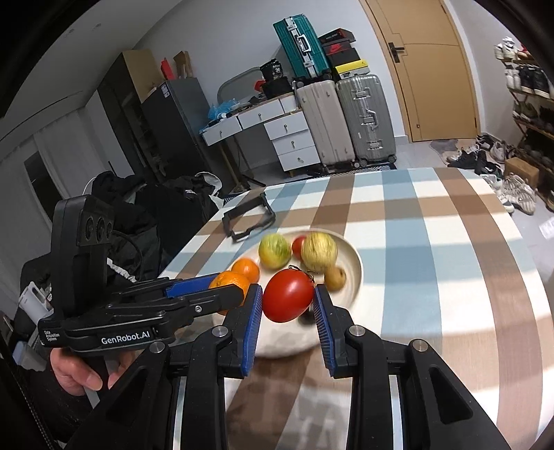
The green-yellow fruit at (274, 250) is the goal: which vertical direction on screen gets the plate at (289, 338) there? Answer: up
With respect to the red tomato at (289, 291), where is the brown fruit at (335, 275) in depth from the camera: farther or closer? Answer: farther
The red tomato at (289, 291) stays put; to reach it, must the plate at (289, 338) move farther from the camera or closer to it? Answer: closer
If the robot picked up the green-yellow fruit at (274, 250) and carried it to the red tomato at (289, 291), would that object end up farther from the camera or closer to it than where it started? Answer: closer
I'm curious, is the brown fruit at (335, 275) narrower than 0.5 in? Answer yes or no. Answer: No
